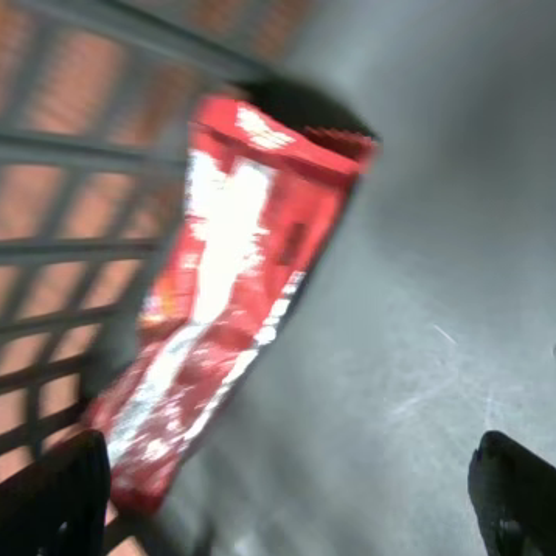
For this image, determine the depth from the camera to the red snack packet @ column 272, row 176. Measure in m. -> roughly 0.149 metres
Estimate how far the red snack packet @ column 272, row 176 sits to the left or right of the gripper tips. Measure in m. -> left 0.004 metres
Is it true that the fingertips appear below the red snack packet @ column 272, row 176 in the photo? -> yes
